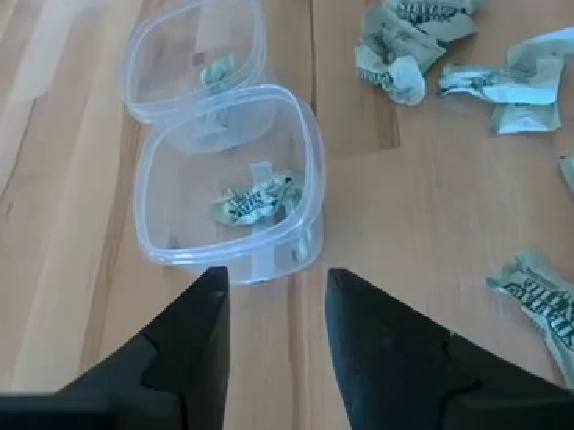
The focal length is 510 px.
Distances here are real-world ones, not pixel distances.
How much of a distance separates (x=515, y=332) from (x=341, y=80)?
0.164 meters

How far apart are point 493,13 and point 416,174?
0.365ft

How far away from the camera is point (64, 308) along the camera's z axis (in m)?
0.280

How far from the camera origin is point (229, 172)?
287 mm

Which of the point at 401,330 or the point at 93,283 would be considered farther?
the point at 93,283

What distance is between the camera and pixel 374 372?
0.265 ft

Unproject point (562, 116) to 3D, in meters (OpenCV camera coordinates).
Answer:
(0.128, -0.046, 0.250)

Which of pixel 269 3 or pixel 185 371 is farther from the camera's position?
pixel 269 3

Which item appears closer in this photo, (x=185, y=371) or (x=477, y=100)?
(x=185, y=371)

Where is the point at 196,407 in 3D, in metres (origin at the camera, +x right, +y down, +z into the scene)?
(-0.012, 0.024, 0.064)

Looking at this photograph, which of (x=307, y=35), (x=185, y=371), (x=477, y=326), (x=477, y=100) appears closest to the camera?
(x=185, y=371)

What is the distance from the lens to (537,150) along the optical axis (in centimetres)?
24.5

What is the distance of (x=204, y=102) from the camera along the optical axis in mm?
244

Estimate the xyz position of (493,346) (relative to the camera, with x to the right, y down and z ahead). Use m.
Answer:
(0.081, 0.052, 0.211)

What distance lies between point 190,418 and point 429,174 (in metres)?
0.215

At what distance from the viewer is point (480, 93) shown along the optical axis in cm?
25.6

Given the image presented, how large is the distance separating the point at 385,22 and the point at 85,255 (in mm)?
225

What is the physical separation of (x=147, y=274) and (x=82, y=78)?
0.193 meters

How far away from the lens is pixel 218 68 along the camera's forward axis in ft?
1.045

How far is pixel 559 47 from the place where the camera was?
254 millimetres

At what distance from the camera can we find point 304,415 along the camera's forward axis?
0.714ft

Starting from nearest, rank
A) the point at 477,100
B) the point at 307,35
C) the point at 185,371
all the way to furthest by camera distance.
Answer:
the point at 185,371
the point at 477,100
the point at 307,35

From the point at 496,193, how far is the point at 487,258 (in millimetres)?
33
